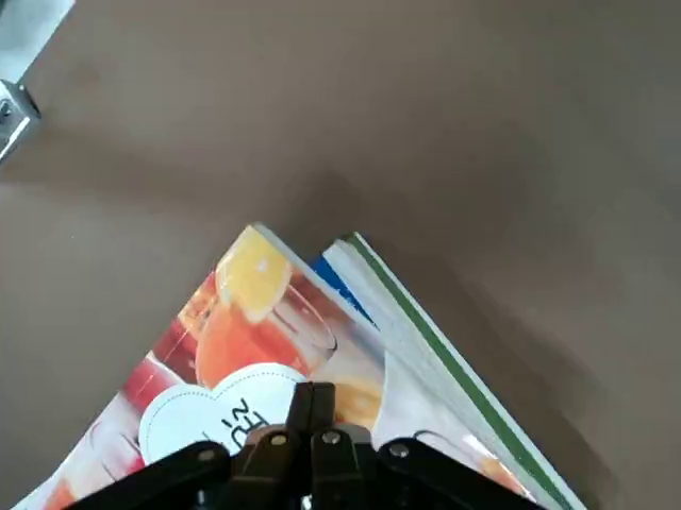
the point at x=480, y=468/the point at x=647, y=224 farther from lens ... The point at x=647, y=224.
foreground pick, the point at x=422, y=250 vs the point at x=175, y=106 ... The point at x=422, y=250.
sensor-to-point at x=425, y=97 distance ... 20 cm.
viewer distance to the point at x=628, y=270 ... 18 cm.
